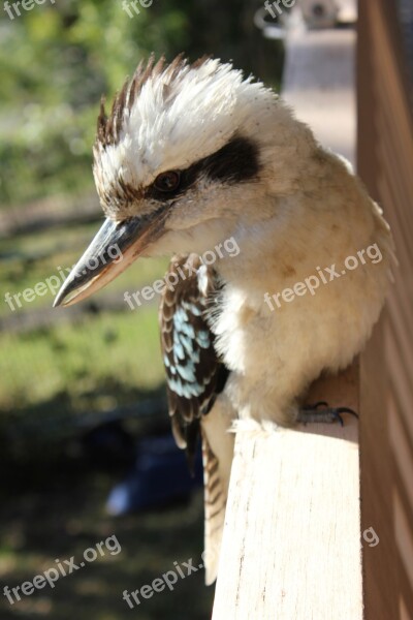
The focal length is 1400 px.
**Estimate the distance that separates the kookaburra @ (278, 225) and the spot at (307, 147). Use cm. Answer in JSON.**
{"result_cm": 5.7}

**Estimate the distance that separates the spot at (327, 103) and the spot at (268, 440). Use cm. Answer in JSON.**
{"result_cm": 46.1}

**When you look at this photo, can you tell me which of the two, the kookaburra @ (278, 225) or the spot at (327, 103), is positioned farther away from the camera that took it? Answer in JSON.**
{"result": "spot at (327, 103)"}

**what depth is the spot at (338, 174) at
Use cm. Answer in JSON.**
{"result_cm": 91.8}

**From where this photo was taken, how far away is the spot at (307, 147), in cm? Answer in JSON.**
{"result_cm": 90.4}

